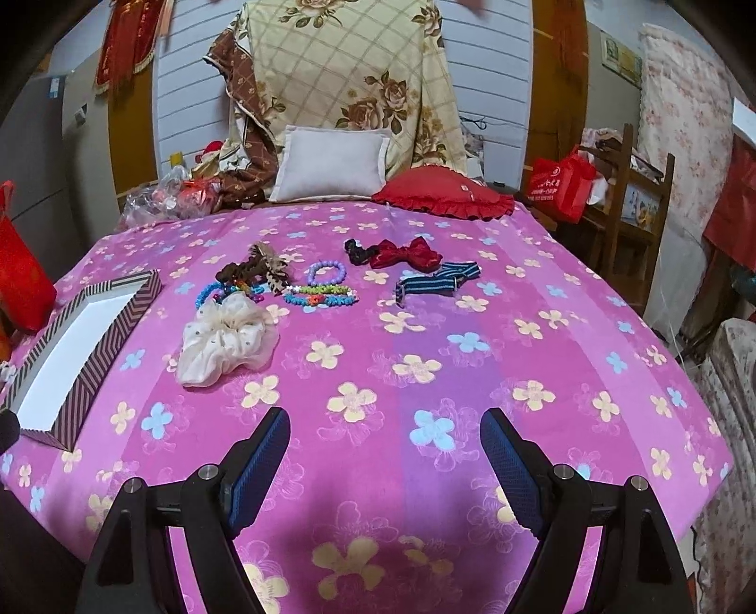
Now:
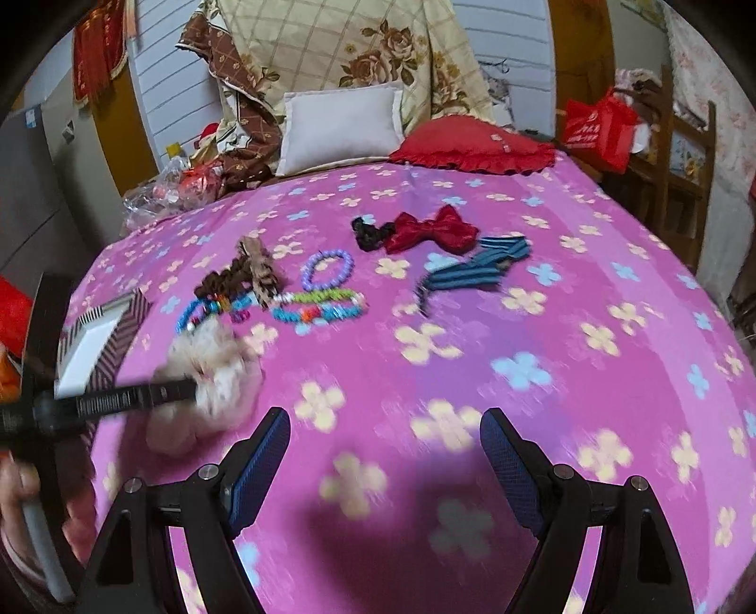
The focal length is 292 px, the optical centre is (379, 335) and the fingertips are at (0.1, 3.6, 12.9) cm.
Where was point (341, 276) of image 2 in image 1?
[338, 278]
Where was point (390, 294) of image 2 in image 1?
[374, 293]
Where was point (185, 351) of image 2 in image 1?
[213, 313]
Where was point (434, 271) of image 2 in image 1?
[408, 279]
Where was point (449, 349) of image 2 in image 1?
[417, 326]
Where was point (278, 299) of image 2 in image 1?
[289, 288]
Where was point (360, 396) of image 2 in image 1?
[355, 351]
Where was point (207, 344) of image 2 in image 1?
[237, 307]
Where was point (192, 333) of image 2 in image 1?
[218, 302]
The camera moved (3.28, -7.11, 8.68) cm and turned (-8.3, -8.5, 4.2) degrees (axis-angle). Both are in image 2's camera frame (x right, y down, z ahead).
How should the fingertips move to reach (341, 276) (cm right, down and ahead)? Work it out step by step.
In image 1: (338, 278)
Lens distortion: small
Without the rotation = (338, 278) rotated by (8.3, 8.5, -4.2) degrees = (375, 235)
Parallax in y = 235 - 276 = -41 px
Pixels from centre = 235 - 335 = -100 px
Depth = (focal length * move down - pixels from centre * move ahead) / parallax = (292 * (-7.11) - (-100) * 8.68) / (-41) = (-2076.12 - (-868)) / (-41) = -1208.12 / (-41) = 29.5 cm
Right of the camera ~ -3.9 cm
Down from the camera ~ -6.1 cm
Offset = (right, down, depth) - fingertips = (-3.9, -6.1, 29.5) - (0.1, 3.6, 12.9) = (-4.0, -9.7, 16.6) cm
Between the fingers? no
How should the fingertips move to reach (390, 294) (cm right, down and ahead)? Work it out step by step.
In image 1: (374, 293)
Lens distortion: small
Without the rotation = (374, 293) rotated by (8.3, 8.5, -4.2) degrees = (413, 247)
Parallax in y = 247 - 294 = -47 px
Pixels from centre = 247 - 335 = -88 px
Depth = (focal length * move down - pixels from centre * move ahead) / parallax = (292 * (-7.11) - (-88) * 8.68) / (-47) = (-2076.12 - (-763.84)) / (-47) = -1312.28 / (-47) = 27.9 cm
Right of the camera = (x - centre x) * depth / focal length = (390 - 379) * 27.9 / 292 = 1.1 cm
Down from the camera = (y - centre y) * depth / focal length = (294 - 335) * 27.9 / 292 = -3.9 cm
Offset = (right, down, depth) - fingertips = (1.1, -3.9, 27.9) - (0.1, 3.6, 12.9) = (1.0, -7.5, 15.0) cm
Between the fingers? no
